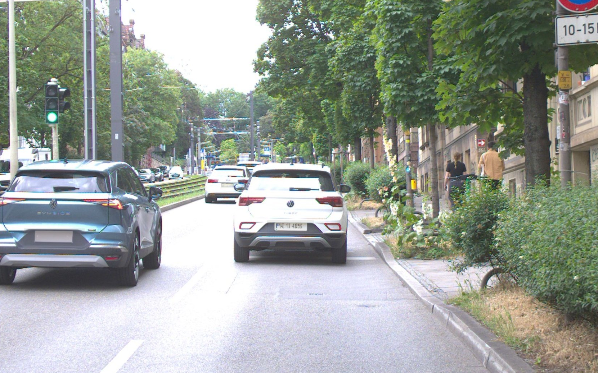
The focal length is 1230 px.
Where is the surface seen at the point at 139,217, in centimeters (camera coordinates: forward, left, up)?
(1472, 190, -37)

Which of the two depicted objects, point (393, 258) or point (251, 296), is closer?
point (251, 296)

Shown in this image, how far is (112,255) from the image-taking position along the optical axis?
14038mm

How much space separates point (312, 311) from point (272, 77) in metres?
33.2

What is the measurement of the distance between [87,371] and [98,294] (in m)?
5.74

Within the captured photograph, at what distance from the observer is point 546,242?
774 cm

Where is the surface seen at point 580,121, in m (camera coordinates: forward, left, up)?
(22.97, -5.25, 1.20)

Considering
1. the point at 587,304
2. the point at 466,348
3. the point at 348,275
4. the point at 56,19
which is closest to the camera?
the point at 587,304

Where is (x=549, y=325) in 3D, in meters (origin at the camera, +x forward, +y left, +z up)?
(9.90, -2.01, -1.11)

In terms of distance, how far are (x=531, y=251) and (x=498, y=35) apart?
3291mm

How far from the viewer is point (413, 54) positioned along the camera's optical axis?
66.8 ft

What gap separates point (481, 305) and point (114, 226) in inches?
184

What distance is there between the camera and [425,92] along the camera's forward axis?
67.3 ft

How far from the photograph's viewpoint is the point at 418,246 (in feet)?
64.9

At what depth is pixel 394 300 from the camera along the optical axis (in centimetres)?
1419

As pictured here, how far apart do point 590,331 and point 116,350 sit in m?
3.89

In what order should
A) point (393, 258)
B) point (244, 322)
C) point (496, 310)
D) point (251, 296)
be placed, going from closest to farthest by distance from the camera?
point (496, 310)
point (244, 322)
point (251, 296)
point (393, 258)

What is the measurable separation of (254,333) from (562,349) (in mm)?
3469

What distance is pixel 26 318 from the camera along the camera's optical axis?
12.2 m

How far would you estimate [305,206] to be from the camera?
59.5 feet

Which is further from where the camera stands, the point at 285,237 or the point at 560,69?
the point at 285,237

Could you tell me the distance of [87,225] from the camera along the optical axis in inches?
552

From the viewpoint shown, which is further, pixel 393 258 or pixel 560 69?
pixel 393 258
